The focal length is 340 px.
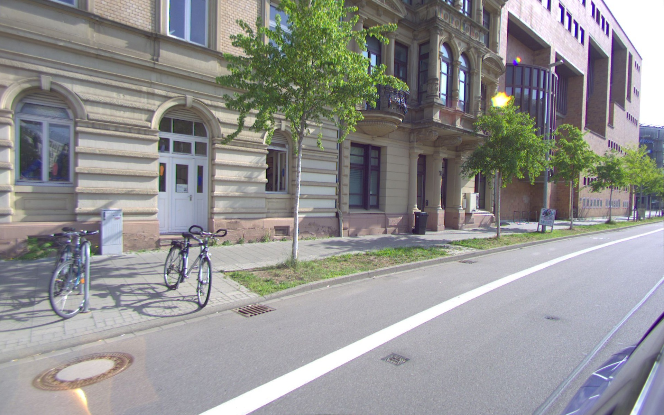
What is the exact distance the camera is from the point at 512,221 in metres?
24.0

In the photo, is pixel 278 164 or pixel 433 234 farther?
pixel 433 234

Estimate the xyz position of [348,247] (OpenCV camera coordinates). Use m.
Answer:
(0.64, 1.27, 10.45)

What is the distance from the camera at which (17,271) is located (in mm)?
6063

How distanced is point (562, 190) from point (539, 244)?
20.8 m

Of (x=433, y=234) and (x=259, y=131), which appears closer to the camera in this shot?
(x=259, y=131)

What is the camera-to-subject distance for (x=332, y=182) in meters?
12.4

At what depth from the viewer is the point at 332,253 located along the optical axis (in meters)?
9.31

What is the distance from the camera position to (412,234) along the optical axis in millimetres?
13841

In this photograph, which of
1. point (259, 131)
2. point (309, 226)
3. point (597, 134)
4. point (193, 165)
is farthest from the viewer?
point (597, 134)

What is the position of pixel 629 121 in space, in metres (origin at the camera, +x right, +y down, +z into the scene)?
(37.32, -9.79, 42.45)

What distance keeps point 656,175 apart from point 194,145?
4103 cm

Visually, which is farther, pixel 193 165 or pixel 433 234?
pixel 433 234

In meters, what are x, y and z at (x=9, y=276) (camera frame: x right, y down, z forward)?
(-5.33, 1.18, 5.74)

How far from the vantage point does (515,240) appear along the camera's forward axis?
547 inches

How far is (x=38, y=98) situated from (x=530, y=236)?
57.8 feet

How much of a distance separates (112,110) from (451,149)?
47.0 ft

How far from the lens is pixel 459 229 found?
54.8 ft

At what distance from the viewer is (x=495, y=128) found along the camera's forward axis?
12924 mm

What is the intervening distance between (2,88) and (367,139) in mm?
10361

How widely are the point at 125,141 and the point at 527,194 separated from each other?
88.2 feet

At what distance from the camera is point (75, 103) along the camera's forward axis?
7.69m

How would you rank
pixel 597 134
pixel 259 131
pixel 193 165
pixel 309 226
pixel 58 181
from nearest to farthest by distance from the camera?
1. pixel 58 181
2. pixel 193 165
3. pixel 259 131
4. pixel 309 226
5. pixel 597 134
